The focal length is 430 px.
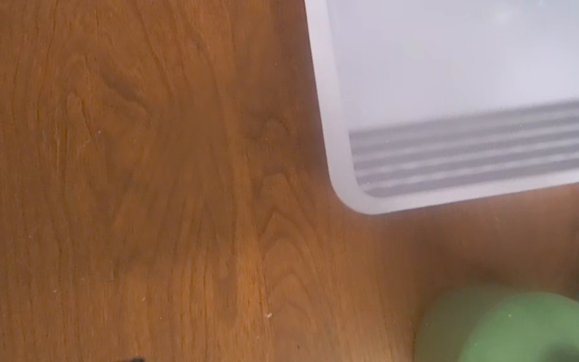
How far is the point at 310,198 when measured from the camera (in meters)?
0.27

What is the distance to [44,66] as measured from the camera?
0.30 metres

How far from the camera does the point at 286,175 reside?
0.904 ft

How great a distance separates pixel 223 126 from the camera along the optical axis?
283mm

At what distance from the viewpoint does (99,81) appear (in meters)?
0.29

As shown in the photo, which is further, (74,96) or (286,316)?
(74,96)

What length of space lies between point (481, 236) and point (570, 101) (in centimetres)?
10.8

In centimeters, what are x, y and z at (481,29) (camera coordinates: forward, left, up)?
(27.5, -13.4, 9.8)

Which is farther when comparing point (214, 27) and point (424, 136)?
point (214, 27)

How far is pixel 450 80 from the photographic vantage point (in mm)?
273

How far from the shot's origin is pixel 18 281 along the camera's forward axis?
0.917 ft

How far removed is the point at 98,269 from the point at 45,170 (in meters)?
0.07

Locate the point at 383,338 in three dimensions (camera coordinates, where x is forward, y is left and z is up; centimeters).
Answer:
(25.9, -5.7, -8.5)

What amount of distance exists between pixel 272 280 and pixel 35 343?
5.20 inches

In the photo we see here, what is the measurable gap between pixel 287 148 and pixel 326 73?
0.09 m

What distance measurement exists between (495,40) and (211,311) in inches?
9.58

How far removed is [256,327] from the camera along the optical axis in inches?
10.46

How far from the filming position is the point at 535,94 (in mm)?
267

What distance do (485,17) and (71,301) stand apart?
0.31 m

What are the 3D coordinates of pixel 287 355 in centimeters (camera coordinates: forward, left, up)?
(26.2, -0.2, -9.1)

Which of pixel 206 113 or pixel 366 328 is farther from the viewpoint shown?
pixel 206 113
